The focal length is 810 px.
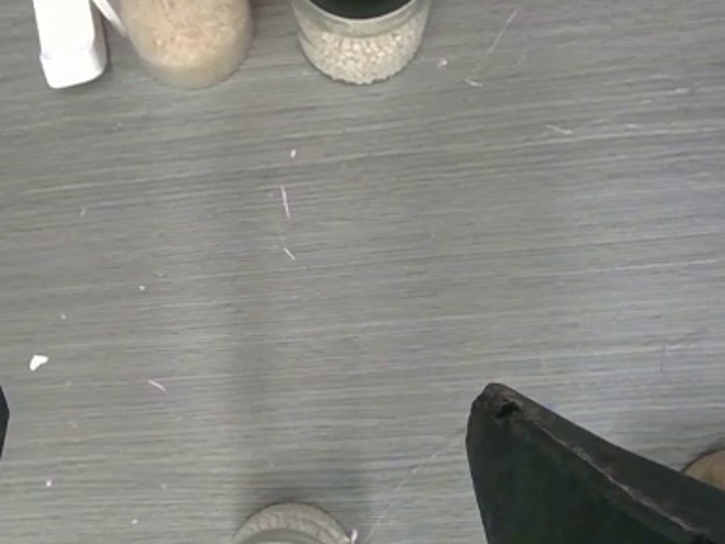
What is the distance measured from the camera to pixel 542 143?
16.43 inches

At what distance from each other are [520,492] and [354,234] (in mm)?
291

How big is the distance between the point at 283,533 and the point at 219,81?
227 mm

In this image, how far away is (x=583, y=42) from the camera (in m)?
0.42

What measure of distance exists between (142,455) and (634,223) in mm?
269

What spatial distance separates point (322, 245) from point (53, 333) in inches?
5.79

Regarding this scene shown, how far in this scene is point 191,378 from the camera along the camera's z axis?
40.3cm

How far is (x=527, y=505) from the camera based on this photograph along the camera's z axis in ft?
0.40

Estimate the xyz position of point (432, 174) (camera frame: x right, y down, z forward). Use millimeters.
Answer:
(33, -48, 415)

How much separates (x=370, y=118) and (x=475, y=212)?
70mm

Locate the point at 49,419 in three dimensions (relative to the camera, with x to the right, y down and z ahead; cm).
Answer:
(-16.2, 7.7, 39.9)

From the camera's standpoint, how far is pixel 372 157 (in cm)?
41.5

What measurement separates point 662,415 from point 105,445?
274 mm

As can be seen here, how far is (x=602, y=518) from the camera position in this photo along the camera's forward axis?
9.9cm

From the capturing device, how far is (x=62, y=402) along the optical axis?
0.40m

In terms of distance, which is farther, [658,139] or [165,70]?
[658,139]

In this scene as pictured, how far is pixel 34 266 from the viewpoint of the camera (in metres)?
0.41

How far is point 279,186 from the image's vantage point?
0.41 meters

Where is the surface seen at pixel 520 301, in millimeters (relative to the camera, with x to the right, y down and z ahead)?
(75, 15, 410)
